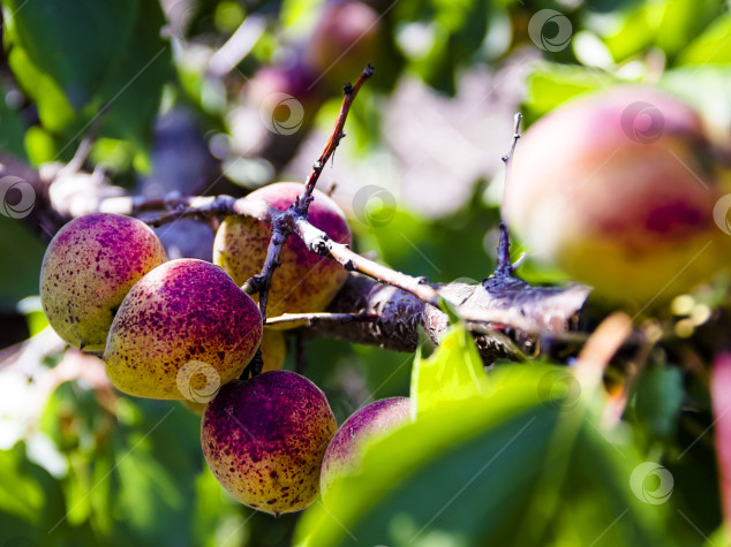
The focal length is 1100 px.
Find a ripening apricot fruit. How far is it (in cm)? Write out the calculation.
Position in the image: (622, 195)
Opposite edges: (536, 123), (711, 275)
Size in the image = sqrt((711 - 536)^2 + (275 - 123)^2) = 232 px
Actual size: about 4.4 cm
Depth = focal length * actual size / size in the image = 1100 * 4.4 / 232 = 20.9 cm
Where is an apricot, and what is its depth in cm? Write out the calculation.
Position in the image: (181, 333)
Opposite edges: (108, 374), (249, 296)
Size in the image = sqrt((249 - 108)^2 + (374 - 296)^2) = 161 px
Actual size: about 4.1 cm
Depth = focal length * actual size / size in the image = 1100 * 4.1 / 161 = 28.0 cm
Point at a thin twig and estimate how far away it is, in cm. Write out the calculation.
Position in the image: (302, 200)
Opposite edges: (261, 316), (369, 65)
Size in the image = sqrt((369 - 261)^2 + (316 - 65)^2) = 273 px
Actual size: about 6.9 cm
Depth = focal length * actual size / size in the image = 1100 * 6.9 / 273 = 27.8 cm
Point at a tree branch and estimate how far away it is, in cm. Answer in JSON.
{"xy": [355, 296], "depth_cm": 33.6}
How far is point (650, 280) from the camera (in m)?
0.211
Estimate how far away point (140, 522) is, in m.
0.433
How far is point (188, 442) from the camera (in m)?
0.448
